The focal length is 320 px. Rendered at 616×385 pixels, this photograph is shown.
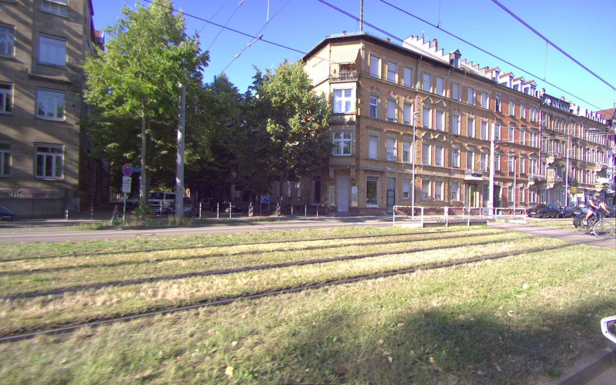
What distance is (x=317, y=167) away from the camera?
2784 centimetres

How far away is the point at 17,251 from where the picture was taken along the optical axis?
23.0ft

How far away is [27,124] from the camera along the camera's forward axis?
77.6 feet

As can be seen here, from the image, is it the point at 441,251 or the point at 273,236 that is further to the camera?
the point at 273,236

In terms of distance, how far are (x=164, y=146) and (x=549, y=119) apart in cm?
5385

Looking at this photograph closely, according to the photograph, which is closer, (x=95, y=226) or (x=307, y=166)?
(x=95, y=226)

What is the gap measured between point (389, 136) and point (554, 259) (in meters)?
25.1

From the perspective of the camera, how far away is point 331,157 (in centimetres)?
2864

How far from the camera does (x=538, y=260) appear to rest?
6.84m

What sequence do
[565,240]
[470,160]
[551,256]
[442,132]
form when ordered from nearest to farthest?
[551,256] → [565,240] → [442,132] → [470,160]

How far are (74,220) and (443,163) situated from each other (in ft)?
109

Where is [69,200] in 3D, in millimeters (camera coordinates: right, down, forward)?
(-16423, 347, 21529)

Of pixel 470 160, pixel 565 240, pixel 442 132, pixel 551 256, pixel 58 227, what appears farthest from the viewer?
pixel 470 160

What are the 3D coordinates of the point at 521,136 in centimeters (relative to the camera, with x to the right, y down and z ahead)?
(2930, -777, 4384)

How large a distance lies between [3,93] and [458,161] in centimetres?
4208

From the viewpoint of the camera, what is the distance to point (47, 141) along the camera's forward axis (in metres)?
24.3

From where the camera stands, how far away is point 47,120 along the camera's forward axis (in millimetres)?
24262

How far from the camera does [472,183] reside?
127ft

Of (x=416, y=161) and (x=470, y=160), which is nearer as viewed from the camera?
(x=416, y=161)

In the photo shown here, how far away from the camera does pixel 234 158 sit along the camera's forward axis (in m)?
38.5

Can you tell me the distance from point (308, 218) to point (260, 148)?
27.0 feet

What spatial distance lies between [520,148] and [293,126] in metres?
36.7

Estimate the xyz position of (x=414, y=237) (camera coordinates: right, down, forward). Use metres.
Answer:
(3.53, 1.39, 10.65)
